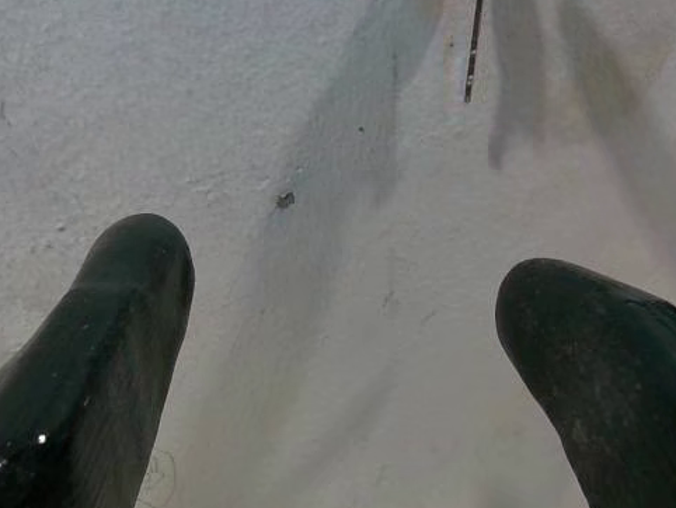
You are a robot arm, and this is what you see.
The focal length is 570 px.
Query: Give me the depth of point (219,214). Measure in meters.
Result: The camera is 0.218 meters from point (219,214).
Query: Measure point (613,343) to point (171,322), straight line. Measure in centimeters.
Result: The distance is about 6.4 centimeters.
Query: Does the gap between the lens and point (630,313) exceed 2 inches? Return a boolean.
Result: True
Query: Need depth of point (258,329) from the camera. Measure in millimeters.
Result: It's 253 millimeters away.
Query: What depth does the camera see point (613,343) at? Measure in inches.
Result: Estimated at 3.0 inches.
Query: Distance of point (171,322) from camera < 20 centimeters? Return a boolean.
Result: True
